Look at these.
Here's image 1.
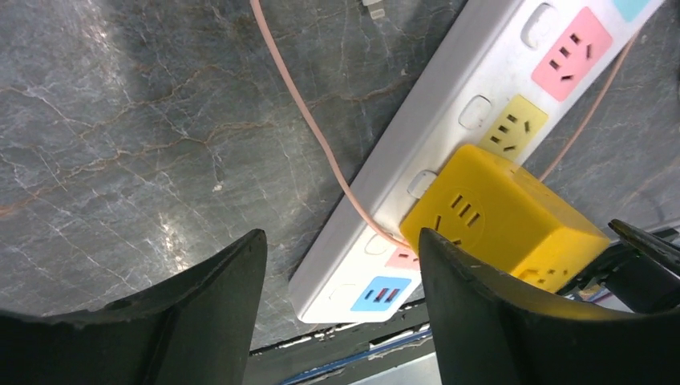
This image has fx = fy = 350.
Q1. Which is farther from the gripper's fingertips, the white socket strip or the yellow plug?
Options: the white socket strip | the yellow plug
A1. the white socket strip

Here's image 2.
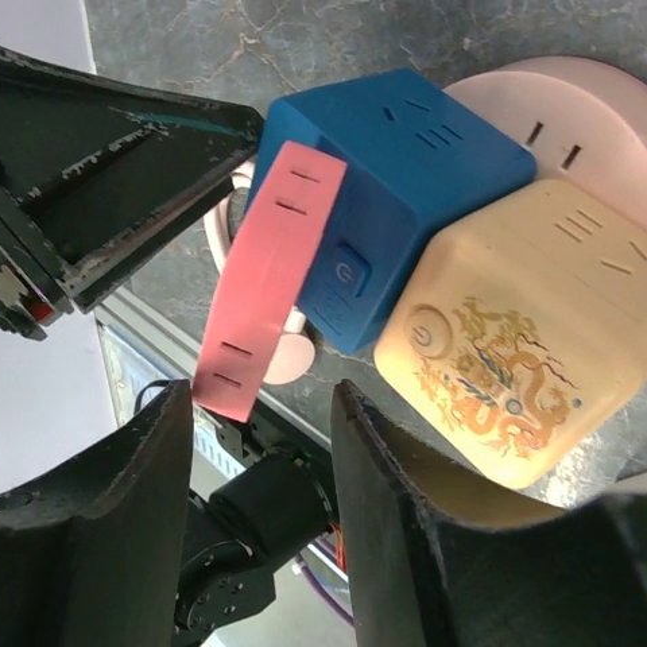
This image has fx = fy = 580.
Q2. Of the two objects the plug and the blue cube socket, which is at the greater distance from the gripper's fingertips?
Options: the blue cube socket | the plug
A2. the plug

